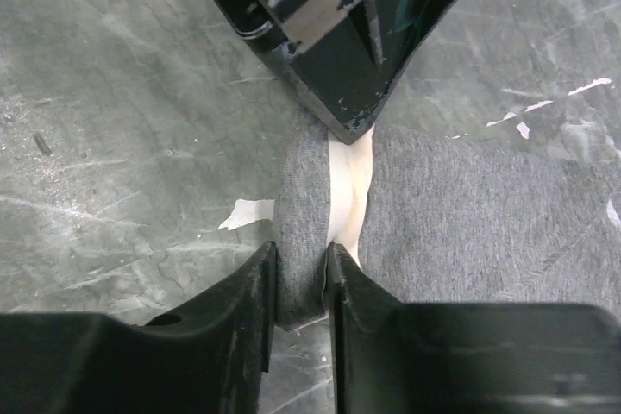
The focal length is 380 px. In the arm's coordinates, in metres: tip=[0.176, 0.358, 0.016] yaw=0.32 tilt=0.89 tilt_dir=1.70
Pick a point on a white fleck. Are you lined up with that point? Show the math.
White fleck: pixel (603, 81)
Where the gripper would land if it went straight down: (304, 252)
Error right in the image ≈ 0.164 m
Error up in the image ≈ 0.085 m
Image right, in the arm's axes = (cos(yaw), sin(yaw)) = (cos(0.32), sin(0.32)) = (0.949, 0.315)
Image up, in the arm's axes = (-sin(yaw), cos(yaw)) = (-0.315, 0.949)
Move = error right × image right + error up × image up = 0.164 × (0.949, 0.315) + 0.085 × (-0.315, 0.949) = (0.129, 0.132) m
New position = tip + move = (0.176, 0.358) + (0.129, 0.132) = (0.305, 0.490) m
Length of the move = √(0.129² + 0.132²) = 0.185 m
Lined up (within 0.02 m)? 0.185 ≥ 0.02, so no
